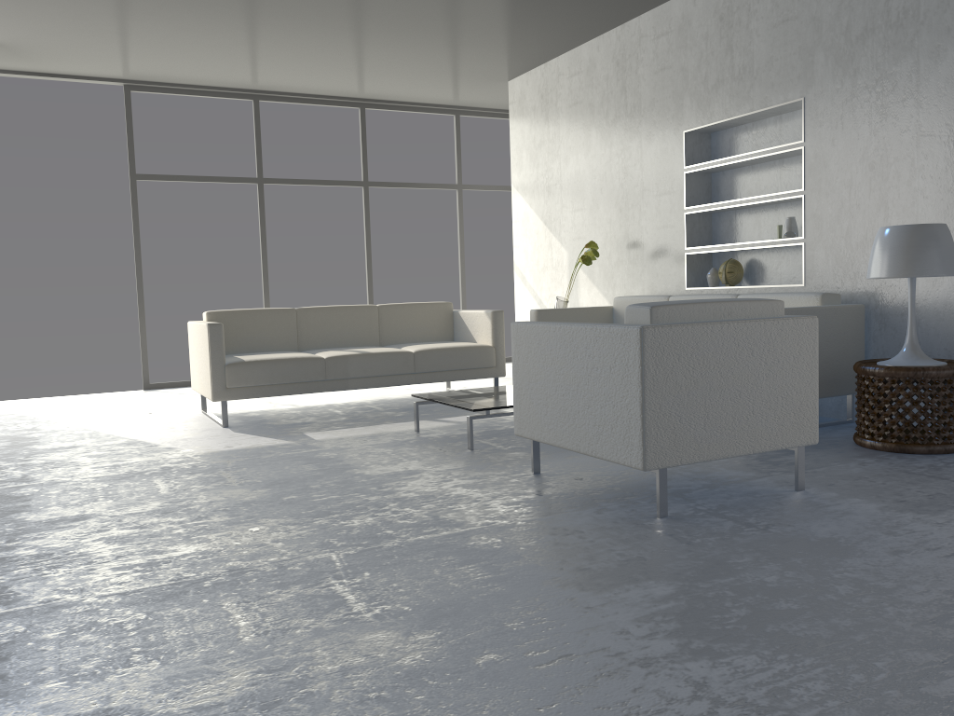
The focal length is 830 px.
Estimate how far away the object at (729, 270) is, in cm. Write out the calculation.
Edge pixels: (732, 258), (732, 286)
Physical span ≈ 17.2 cm
Span in the image = 286 - 258 = 28 px
Depth = focal length × physical span / span in the image = 830 × 17.2 / 28 = 509.9 cm
